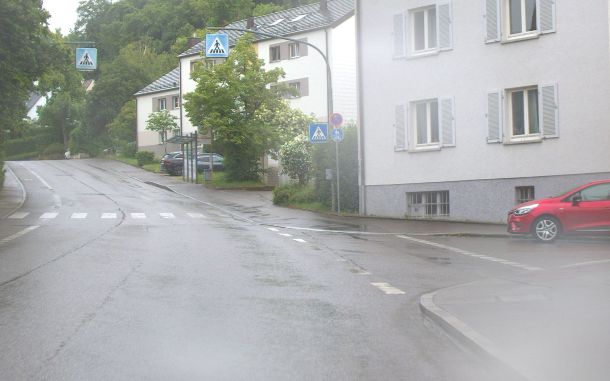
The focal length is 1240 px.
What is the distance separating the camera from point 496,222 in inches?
1345

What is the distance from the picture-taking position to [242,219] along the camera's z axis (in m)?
40.2

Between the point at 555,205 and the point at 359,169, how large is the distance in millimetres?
12122

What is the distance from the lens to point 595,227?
89.9 ft

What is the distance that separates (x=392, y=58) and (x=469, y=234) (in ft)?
30.2

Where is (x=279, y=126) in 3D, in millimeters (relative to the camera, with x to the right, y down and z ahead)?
(-1397, -3420, 66708)

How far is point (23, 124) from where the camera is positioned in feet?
166

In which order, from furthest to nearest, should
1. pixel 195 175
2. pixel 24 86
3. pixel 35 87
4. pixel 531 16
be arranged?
1. pixel 195 175
2. pixel 35 87
3. pixel 24 86
4. pixel 531 16

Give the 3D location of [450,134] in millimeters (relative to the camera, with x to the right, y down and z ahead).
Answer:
(4207, -1600, 35888)

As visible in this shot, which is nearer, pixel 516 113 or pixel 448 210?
pixel 516 113

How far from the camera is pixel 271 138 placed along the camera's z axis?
6610 cm

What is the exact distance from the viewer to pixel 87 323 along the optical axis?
1220cm

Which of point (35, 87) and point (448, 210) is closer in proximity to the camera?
point (448, 210)

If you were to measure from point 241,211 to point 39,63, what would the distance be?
349 inches

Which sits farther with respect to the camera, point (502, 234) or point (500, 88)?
point (500, 88)

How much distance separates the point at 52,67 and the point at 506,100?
1824 centimetres

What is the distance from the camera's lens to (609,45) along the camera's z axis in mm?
31669

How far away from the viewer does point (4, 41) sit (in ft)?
131

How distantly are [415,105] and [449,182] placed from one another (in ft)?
8.57

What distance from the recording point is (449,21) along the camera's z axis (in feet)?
118

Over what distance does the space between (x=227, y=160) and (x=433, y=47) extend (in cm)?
4061

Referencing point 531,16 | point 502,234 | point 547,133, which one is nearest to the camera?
point 502,234

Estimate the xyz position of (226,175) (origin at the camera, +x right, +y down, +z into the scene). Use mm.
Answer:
(-4639, -887, 73607)
